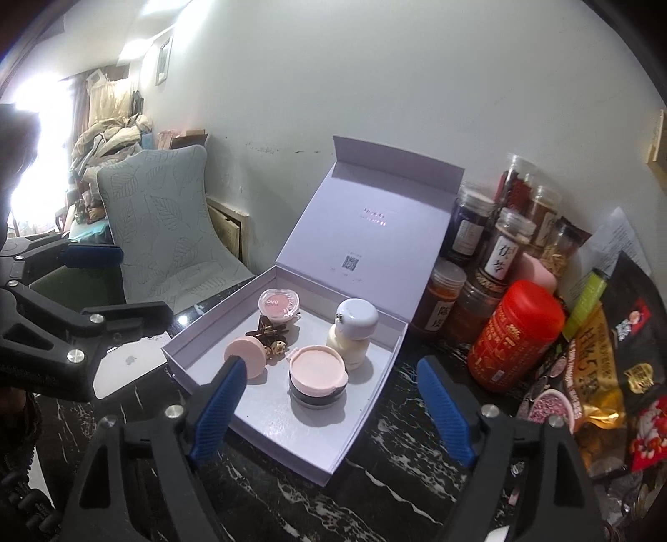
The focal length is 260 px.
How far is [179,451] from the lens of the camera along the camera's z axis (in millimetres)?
53

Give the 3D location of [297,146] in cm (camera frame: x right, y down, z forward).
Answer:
(-9.8, -40.4, 64.3)

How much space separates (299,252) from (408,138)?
332 millimetres

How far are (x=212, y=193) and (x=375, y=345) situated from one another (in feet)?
3.49

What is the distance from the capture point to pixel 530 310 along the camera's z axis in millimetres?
248

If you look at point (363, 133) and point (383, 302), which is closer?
point (383, 302)

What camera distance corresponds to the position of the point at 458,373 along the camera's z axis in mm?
346

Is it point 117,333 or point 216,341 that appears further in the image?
point 216,341

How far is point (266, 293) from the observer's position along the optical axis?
350 mm

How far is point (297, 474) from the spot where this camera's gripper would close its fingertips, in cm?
17.9

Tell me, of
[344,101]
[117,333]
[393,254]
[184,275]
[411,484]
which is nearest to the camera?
[117,333]

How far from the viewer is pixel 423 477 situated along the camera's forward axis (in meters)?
0.22

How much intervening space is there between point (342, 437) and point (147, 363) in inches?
10.51

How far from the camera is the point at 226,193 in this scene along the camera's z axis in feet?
3.19

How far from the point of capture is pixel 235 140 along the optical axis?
0.81m

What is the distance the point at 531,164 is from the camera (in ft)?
0.93

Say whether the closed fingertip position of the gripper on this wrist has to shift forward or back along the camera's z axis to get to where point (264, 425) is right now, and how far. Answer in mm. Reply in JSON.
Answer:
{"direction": "forward", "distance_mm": 119}

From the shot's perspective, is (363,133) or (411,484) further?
(363,133)

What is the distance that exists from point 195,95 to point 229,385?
1444 mm

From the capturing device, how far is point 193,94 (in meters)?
0.90

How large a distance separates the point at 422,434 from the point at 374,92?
2.096 feet

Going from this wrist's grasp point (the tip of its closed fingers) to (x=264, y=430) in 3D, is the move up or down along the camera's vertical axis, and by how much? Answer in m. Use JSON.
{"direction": "down", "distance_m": 0.119}

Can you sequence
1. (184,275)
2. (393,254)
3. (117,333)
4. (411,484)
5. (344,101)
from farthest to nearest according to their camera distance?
(184,275) → (344,101) → (393,254) → (411,484) → (117,333)

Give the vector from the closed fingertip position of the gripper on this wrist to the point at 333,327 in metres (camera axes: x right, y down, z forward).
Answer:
(0.002, 0.013, 0.194)

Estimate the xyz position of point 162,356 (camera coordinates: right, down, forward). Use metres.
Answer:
(-0.229, 0.092, 0.283)

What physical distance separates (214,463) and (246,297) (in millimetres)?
232

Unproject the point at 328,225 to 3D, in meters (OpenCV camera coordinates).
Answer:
(-0.004, -0.100, 0.398)
